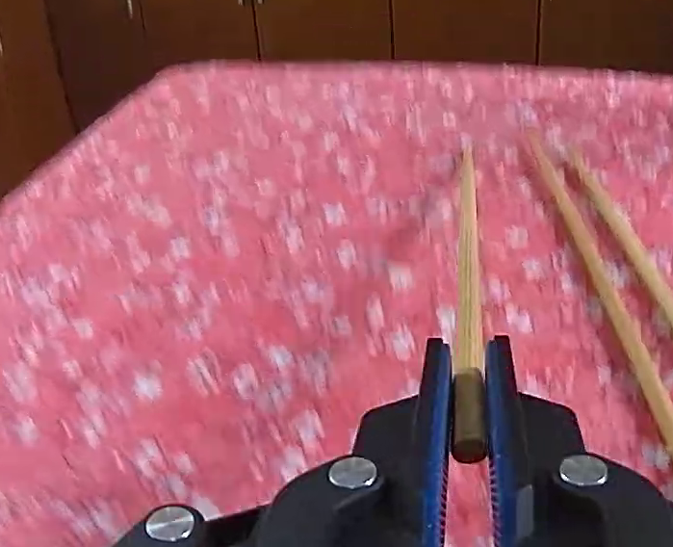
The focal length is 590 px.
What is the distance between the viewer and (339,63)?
1.50 metres

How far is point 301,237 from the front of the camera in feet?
0.94

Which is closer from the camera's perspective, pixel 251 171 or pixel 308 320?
pixel 308 320

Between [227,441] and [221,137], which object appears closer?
[227,441]

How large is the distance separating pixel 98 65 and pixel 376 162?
1.68 meters

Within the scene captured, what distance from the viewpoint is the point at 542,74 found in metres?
0.43

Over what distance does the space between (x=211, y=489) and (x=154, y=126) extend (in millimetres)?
304

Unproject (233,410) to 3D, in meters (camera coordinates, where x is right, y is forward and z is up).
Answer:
(-0.038, 0.207, -0.049)

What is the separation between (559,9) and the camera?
4.138ft

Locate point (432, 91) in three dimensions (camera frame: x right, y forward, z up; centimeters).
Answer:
(6.9, 41.9, 13.3)

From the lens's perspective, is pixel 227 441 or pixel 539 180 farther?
pixel 539 180

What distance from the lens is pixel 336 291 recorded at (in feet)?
0.83

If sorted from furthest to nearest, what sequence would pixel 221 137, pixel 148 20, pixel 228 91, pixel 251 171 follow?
pixel 148 20
pixel 228 91
pixel 221 137
pixel 251 171

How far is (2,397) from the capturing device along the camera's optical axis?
0.719 ft

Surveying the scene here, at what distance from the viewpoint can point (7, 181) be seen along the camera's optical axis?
5.215 feet

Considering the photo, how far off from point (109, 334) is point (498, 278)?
0.17 m

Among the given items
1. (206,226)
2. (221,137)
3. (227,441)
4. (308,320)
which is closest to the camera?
(227,441)

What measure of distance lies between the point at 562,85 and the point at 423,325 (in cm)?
27.7

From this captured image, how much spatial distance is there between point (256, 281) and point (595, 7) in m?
1.33

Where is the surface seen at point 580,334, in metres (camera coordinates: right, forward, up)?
(0.092, 0.213, -0.025)

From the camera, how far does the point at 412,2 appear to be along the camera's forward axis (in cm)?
135.2

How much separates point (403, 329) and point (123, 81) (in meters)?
1.75

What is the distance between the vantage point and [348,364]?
0.22 m
